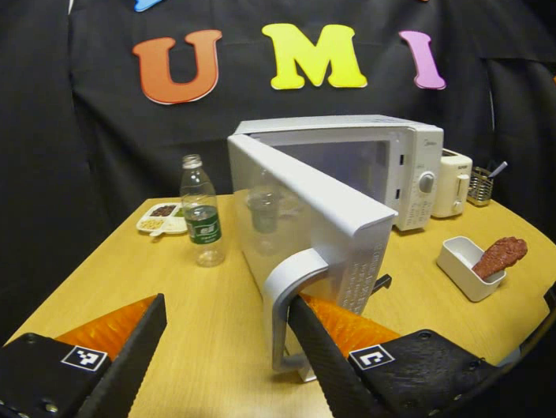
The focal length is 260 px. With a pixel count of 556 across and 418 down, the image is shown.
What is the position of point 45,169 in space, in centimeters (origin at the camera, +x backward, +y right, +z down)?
(-50.1, -68.2, -11.9)

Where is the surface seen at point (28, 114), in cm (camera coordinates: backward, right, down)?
(-40.2, -70.2, -29.7)

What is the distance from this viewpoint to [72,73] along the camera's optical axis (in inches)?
20.63

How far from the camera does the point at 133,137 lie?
693 millimetres

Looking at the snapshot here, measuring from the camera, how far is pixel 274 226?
21.9cm

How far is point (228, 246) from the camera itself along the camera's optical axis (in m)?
0.487

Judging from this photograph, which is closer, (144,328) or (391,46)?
(144,328)

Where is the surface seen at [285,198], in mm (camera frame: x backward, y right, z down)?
(-178, 6, -8)

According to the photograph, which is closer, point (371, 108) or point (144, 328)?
point (144, 328)

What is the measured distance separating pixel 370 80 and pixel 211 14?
2.011 feet

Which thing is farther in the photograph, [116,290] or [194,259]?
[194,259]

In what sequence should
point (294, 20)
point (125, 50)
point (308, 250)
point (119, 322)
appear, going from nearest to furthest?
point (119, 322)
point (308, 250)
point (125, 50)
point (294, 20)

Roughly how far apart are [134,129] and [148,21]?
18.12 inches

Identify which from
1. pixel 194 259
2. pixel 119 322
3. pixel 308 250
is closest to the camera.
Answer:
pixel 119 322

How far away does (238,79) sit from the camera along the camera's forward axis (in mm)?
700

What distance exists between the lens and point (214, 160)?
77.6 centimetres

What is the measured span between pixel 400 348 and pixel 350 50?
96.4 centimetres

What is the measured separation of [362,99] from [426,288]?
723mm

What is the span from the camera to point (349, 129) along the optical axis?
0.395 meters

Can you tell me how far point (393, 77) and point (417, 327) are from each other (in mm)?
880

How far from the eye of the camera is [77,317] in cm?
26.3

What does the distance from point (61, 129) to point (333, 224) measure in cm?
85.7

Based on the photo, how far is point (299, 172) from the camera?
0.595 ft
